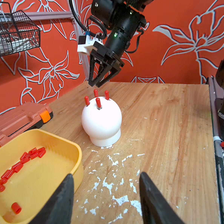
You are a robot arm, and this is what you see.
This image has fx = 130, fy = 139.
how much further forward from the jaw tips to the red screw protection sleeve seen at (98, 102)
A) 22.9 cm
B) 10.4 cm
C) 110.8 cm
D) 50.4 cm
A
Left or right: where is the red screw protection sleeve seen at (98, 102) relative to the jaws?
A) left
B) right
A
